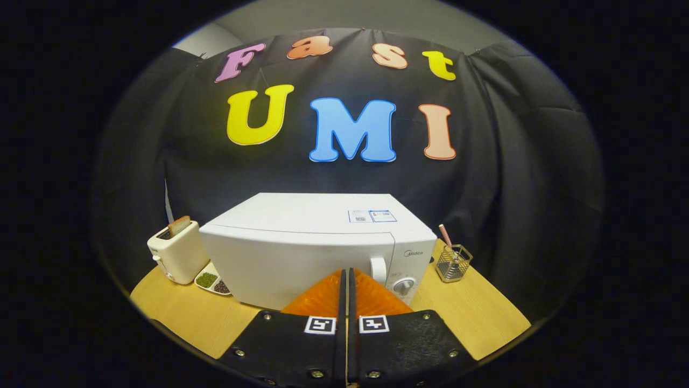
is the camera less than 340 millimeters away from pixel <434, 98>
Nope.
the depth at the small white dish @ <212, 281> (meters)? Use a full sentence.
The camera is separated from the small white dish @ <212, 281> by 0.344 meters.
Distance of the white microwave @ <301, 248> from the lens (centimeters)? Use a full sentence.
The distance from the camera to the white microwave @ <301, 248> is 22.8 centimeters.
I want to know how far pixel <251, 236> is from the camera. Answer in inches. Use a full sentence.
From the viewpoint of this photo, pixel <251, 236> is 8.8 inches away.
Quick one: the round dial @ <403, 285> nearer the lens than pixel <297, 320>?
Nope.
